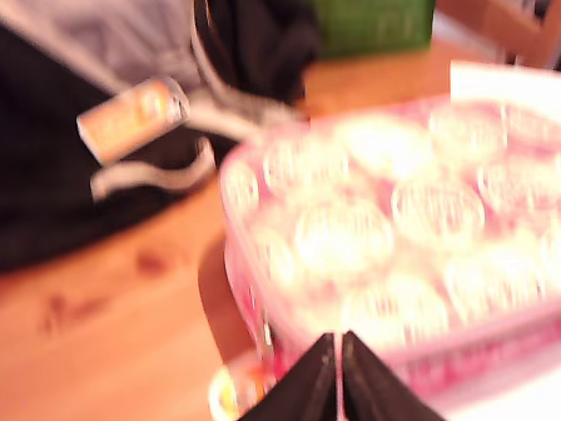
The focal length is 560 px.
What distance is the spot at (472, 305) from the camera at? Don't use digits.
Answer:
Eleven inches.
farther from camera: the spot at (112, 173) or the spot at (163, 390)?
Answer:
The spot at (112, 173).
When you look at this photo, can you tell me which of the two, the spot at (41, 406) or the spot at (51, 275), is positioned farther away from the camera that took it?
Answer:
The spot at (51, 275).
What distance separates the spot at (112, 173) from the spot at (472, 305)? Don't use digits.
Answer:
Twelve inches.
